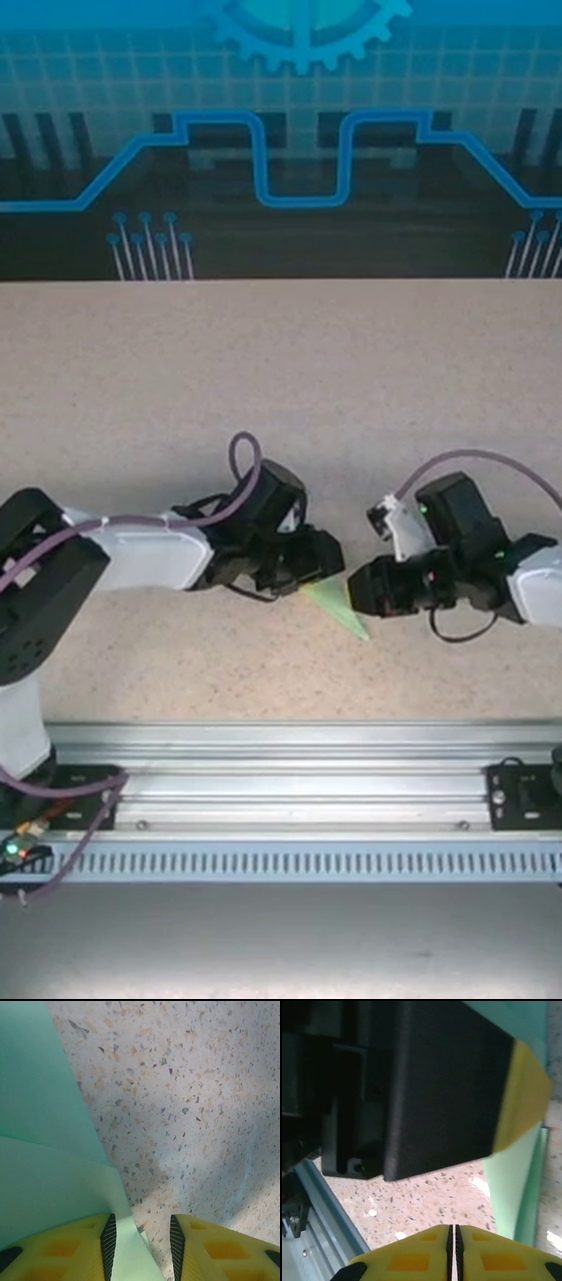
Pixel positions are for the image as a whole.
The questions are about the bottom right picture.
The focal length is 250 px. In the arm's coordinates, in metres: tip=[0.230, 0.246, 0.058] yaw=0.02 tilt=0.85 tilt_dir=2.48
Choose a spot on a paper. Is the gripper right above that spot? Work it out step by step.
Paper: at (513, 1180)
Spot straight below the gripper: (521, 1210)
Gap right in the image ≈ -0.005 m
Gap up in the image ≈ 0.016 m
Image right, in the arm's axes = (cos(yaw), sin(yaw)) = (cos(0.02), sin(0.02)) = (1.000, 0.020)
Image up, in the arm's axes = (-sin(yaw), cos(yaw)) = (-0.020, 1.000)
Move = gap right × image right + gap up × image up = -0.005 × (1.000, 0.020) + 0.016 × (-0.020, 1.000) = (-0.005, 0.016) m
Goal = tip + move = (0.230, 0.246) + (-0.005, 0.016) = (0.225, 0.262) m
Length of the move = √((-0.005)² + 0.016²) = 0.017 m
Lined up (within 0.02 m)? 0.017 < 0.02, so yes
